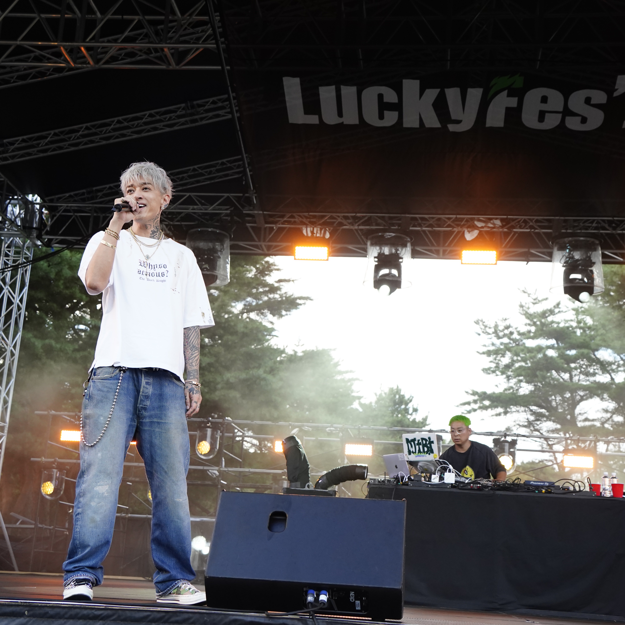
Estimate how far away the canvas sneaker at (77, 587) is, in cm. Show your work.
Edge pixels: (63, 591), (93, 591)
Real span across the view ≈ 11.3 cm
Apparent span = 93 − 63 = 30 px
Focal length ≈ 1010 px
Distance from the camera = focal length × real span ÷ apparent span = 1010 × 11.3 ÷ 30 = 380.4 cm
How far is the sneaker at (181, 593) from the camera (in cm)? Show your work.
Edge pixels: (156, 595), (206, 600)
Real span across the view ≈ 18.8 cm
Apparent span = √((206 − 156)² + (600 − 595)²) = 50 px
Distance from the camera = focal length × real span ÷ apparent span = 1010 × 18.8 ÷ 50 = 379.8 cm
